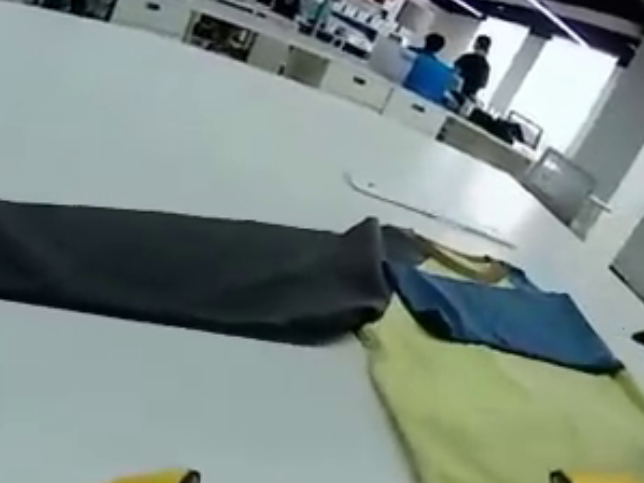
1. Which would the camera see as farther away: the spot at pixel (565, 136) or the spot at pixel (518, 251)? Tell me briefly.
the spot at pixel (565, 136)
2. At what distance from the camera does the spot at pixel (522, 46) appear? Tell me briefly.
About 5776 millimetres from the camera.
3. In this picture, how far from the camera is the spot at pixel (194, 384)? Answer in a sentence.
I'd estimate 205 millimetres.
4. need distance the spot at pixel (565, 136) to the spot at pixel (194, 384)
Tell me briefly.
Around 5887 millimetres, point to point.
